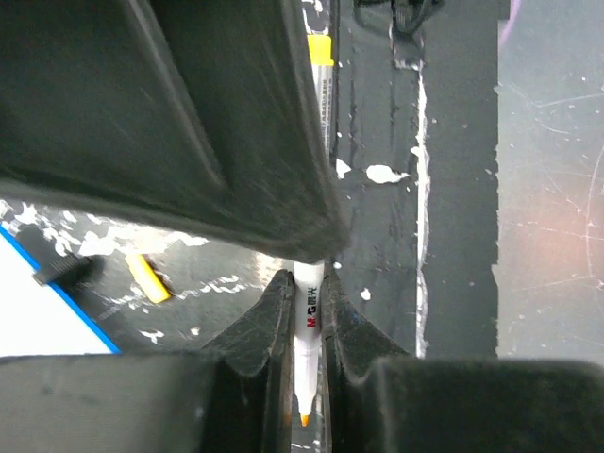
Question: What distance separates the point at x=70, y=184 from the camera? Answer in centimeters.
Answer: 7.1

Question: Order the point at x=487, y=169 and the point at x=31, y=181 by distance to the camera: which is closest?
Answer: point at x=31, y=181

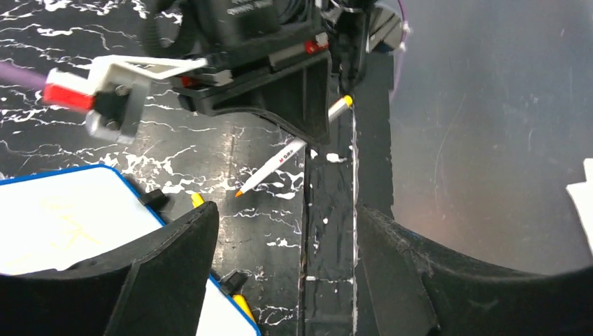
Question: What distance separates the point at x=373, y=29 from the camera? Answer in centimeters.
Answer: 48.7

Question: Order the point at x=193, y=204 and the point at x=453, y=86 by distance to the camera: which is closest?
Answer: point at x=193, y=204

